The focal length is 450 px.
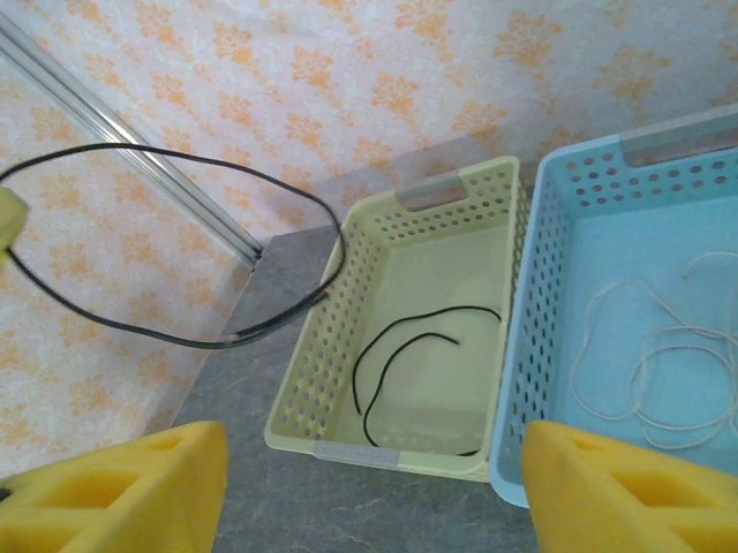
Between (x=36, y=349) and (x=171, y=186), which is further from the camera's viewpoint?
(x=171, y=186)

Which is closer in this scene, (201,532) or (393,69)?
(201,532)

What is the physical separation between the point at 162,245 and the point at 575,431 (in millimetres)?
748

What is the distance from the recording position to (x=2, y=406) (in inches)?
21.74

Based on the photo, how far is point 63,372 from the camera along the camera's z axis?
60.4cm

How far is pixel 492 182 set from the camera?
45.2cm

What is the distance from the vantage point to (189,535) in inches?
2.99

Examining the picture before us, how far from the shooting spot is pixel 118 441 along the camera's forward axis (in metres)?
0.650

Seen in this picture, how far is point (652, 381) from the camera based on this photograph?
1.055 feet

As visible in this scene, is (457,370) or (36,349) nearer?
(457,370)

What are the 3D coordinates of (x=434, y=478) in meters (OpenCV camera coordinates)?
(0.050, 0.171, 0.373)

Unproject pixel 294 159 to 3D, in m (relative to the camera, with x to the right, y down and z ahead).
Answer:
(-0.108, -0.156, 0.619)

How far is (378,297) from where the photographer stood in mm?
539

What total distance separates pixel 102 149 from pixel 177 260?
0.650ft

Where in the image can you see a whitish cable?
[664, 346]

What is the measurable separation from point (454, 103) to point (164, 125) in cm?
42.8

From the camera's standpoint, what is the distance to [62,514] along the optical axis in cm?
5.8

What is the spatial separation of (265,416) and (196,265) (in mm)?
347
